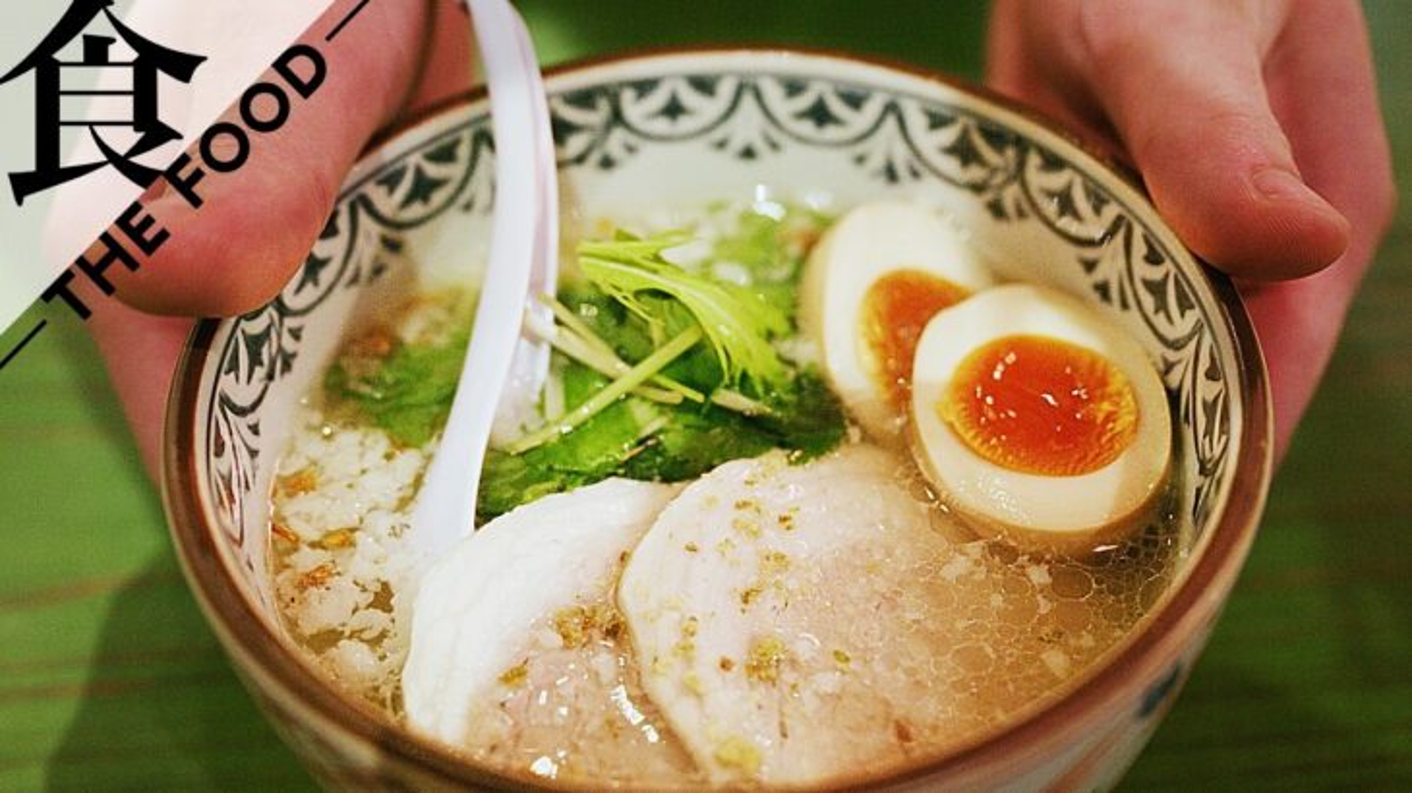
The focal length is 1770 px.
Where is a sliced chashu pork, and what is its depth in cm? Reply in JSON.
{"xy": [794, 619], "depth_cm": 31.0}
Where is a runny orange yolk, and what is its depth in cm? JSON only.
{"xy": [1041, 407], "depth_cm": 34.5}
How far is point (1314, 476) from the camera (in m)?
0.410
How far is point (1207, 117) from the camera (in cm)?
33.2
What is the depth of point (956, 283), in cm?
38.0
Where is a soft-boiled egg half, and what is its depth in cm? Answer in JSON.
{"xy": [1039, 420], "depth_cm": 34.4}
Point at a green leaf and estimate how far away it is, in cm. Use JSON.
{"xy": [697, 296], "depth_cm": 35.6}
